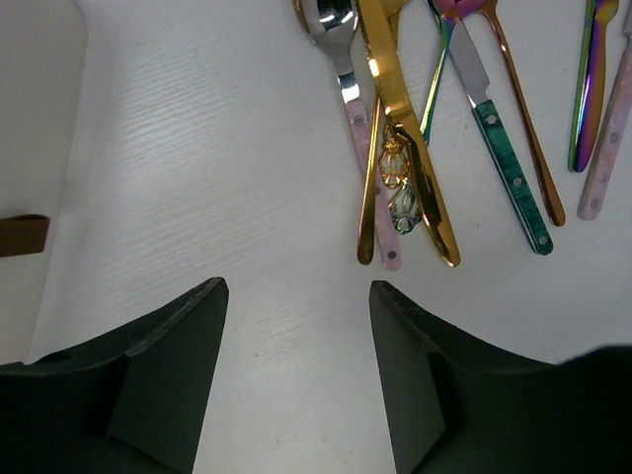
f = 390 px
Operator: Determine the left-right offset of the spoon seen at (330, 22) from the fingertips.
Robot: Around 0.6 in to the right.
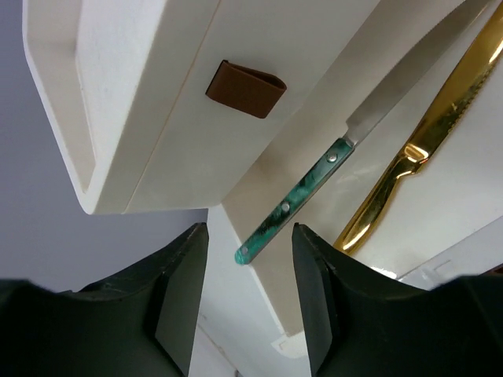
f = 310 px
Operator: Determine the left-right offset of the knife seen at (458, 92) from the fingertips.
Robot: Around 4.7 in to the right.
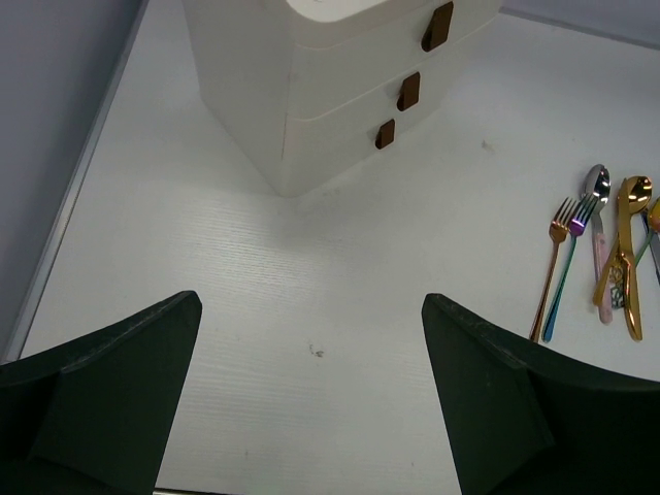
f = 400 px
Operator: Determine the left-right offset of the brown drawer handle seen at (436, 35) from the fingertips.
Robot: Around 3.7 in to the right.
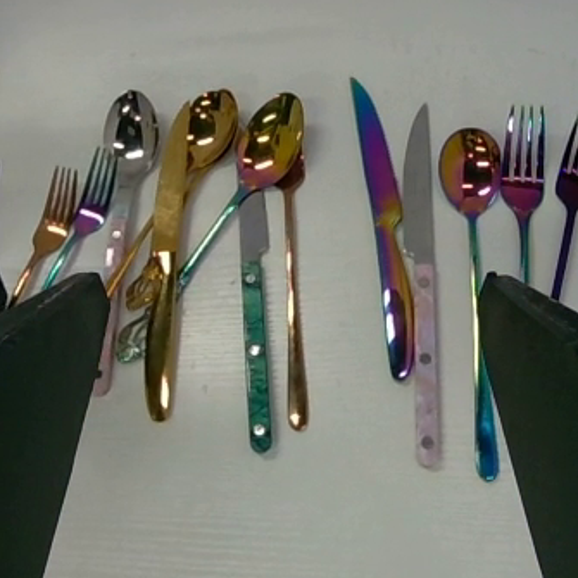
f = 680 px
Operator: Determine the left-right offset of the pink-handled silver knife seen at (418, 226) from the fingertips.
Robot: Around 3.2 in to the right.
